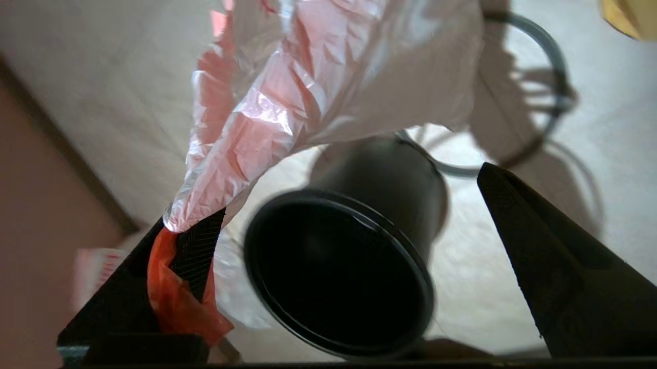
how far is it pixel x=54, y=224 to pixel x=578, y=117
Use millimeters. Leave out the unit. 1067
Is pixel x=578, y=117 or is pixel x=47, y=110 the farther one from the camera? pixel x=47, y=110
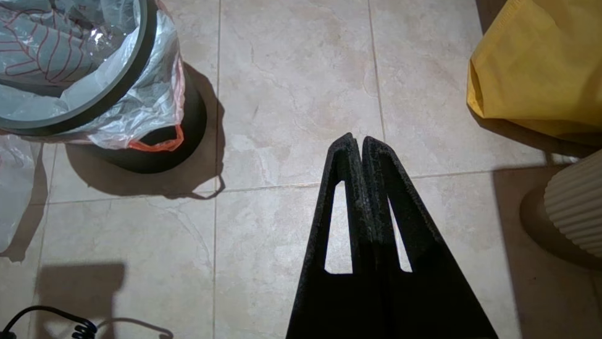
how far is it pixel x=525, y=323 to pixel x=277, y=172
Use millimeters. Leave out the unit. 469
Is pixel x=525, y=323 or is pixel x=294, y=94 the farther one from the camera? pixel x=294, y=94
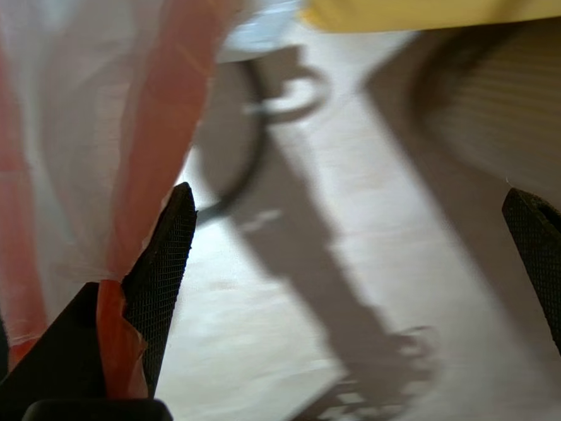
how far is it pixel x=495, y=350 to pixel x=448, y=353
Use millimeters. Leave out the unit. 83
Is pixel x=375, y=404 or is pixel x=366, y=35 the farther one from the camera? pixel x=375, y=404
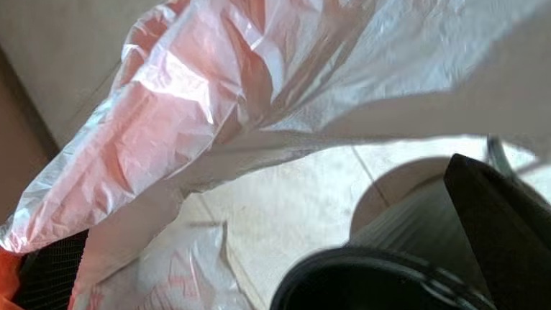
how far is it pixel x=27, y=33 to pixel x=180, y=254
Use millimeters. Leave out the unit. 534
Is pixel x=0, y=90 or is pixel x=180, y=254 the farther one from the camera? pixel x=0, y=90
